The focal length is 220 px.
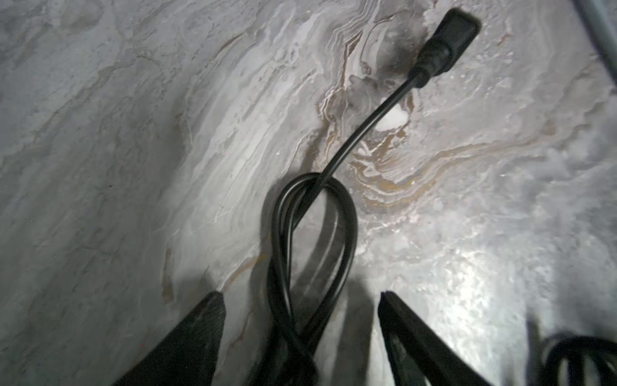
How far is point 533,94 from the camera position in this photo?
12.8 centimetres

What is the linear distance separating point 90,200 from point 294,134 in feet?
0.377

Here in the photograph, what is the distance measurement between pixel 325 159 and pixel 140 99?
0.383 feet

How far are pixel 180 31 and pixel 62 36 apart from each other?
0.080 metres

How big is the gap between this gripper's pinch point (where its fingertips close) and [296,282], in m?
0.011

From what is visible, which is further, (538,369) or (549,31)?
(549,31)

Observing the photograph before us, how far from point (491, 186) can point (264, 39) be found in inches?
6.13

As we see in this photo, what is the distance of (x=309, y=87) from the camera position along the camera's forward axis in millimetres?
131

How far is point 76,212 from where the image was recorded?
11.5 centimetres

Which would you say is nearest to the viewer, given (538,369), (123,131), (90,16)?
(538,369)

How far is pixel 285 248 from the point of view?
10.5 centimetres

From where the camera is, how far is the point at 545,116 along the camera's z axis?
4.88 inches

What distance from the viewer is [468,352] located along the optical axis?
0.097m

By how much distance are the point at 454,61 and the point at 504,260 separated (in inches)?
3.83

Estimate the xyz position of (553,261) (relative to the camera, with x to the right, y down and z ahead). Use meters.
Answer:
(0.122, 0.037, 0.106)

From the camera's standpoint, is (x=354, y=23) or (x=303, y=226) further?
(x=354, y=23)

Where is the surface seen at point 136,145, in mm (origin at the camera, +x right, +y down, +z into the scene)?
(-96, -19, 124)

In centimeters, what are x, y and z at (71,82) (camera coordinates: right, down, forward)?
(-14.5, -5.7, 13.5)

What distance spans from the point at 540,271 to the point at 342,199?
10.1 centimetres

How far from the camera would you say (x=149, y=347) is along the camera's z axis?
10.0 cm

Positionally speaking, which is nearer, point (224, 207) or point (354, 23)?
point (224, 207)

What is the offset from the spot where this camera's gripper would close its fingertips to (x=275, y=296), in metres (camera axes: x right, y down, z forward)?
(-0.013, -0.001, 0.005)

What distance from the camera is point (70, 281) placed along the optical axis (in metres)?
0.107

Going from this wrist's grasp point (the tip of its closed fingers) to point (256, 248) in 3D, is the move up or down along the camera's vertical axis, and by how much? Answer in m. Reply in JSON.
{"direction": "up", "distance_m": 0.019}

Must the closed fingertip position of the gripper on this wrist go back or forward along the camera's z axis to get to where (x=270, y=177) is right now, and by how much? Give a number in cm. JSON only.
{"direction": "forward", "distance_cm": 2.3}

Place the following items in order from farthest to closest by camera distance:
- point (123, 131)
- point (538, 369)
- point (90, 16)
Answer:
point (90, 16), point (123, 131), point (538, 369)

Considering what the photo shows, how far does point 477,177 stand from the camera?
0.116m
